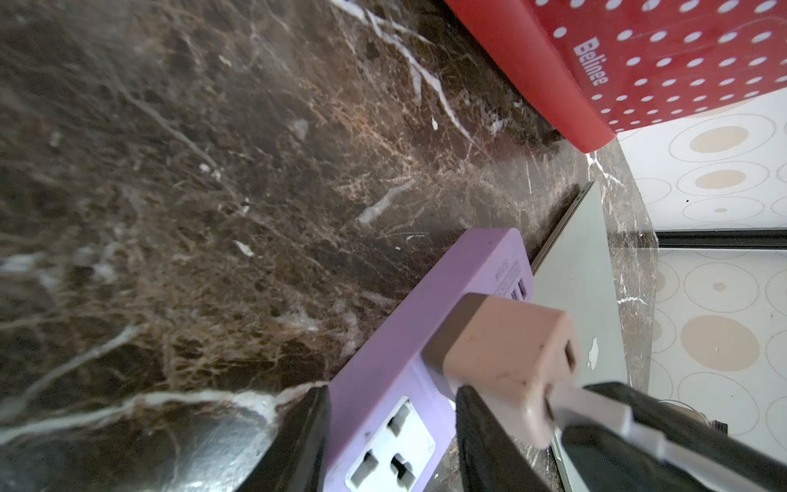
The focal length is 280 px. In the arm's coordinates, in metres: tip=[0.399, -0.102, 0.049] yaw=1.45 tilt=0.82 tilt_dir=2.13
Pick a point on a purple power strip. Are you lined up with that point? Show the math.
Purple power strip: at (383, 383)
Spot straight below the gripper: (361, 382)
Gap right in the image ≈ 0.006 m
Gap up in the image ≈ 0.000 m
Image right, in the arm's axes = (cos(yaw), sin(yaw)) = (cos(1.45), sin(1.45)) = (0.121, 0.993)
Image up, in the arm's axes = (-sin(yaw), cos(yaw)) = (-0.993, 0.121)
Move = gap right × image right + gap up × image up = 0.006 × (0.121, 0.993) + 0.000 × (-0.993, 0.121) = (0.001, 0.006) m
Goal = tip + move = (0.399, -0.102) + (0.001, 0.006) = (0.400, -0.096) m
Distance to move = √(0.001² + 0.006²) = 0.006 m
Lined up (within 0.02 m)? 0.006 < 0.02, so yes
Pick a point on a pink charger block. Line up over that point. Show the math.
Pink charger block: at (510, 354)
Spot straight below the gripper: (361, 382)
Gap right in the image ≈ 0.030 m
Gap up in the image ≈ 0.016 m
Image right, in the arm's axes = (cos(yaw), sin(yaw)) = (cos(1.45), sin(1.45)) = (0.121, 0.993)
Image up, in the arm's axes = (-sin(yaw), cos(yaw)) = (-0.993, 0.121)
Move = gap right × image right + gap up × image up = 0.030 × (0.121, 0.993) + 0.016 × (-0.993, 0.121) = (-0.012, 0.032) m
Goal = tip + move = (0.399, -0.102) + (-0.012, 0.032) = (0.387, -0.070) m
Distance to move = √((-0.012)² + 0.032²) = 0.034 m
Lined up before the move (within 0.02 m)? 0.034 ≥ 0.02, so no
